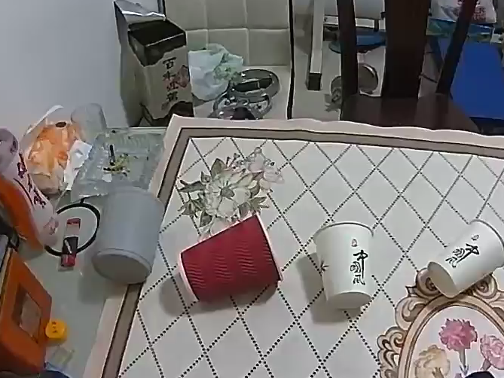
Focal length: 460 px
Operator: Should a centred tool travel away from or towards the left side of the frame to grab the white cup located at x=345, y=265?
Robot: Away from.
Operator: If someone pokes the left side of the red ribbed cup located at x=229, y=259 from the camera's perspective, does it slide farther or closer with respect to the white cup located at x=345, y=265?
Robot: Closer.
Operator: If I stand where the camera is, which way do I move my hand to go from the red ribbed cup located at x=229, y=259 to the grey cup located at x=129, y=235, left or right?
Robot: Left.
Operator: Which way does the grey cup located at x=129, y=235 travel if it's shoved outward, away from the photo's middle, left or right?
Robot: Left.
